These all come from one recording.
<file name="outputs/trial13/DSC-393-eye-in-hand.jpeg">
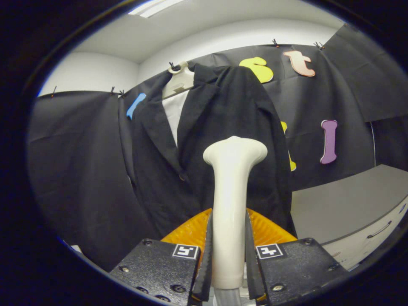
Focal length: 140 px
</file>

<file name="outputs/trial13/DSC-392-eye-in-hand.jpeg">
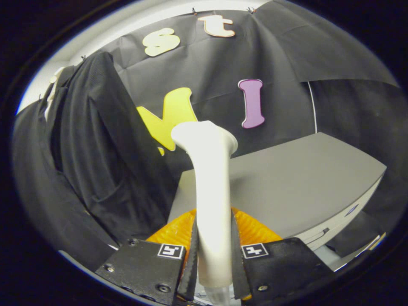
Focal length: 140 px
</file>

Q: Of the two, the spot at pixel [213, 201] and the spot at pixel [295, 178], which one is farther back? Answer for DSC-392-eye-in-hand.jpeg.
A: spot at pixel [295, 178]
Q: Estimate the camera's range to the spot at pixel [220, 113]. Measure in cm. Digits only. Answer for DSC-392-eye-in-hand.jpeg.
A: 64.1
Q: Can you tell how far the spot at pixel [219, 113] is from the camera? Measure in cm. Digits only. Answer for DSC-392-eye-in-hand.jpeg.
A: 64.1
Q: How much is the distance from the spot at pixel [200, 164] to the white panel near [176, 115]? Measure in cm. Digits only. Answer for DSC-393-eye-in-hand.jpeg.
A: 15.2
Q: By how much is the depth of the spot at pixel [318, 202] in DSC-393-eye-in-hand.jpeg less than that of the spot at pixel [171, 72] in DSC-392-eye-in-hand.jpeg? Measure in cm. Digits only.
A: 27.2
